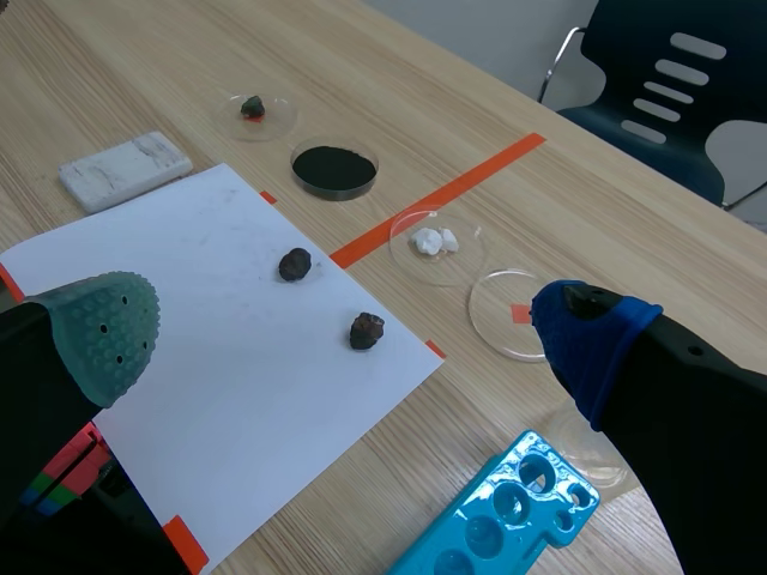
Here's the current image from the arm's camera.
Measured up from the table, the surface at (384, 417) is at 0mm.
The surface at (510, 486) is 74mm above the table.
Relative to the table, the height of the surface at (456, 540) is 68mm.
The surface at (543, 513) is 73mm above the table.
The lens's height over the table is 316mm.
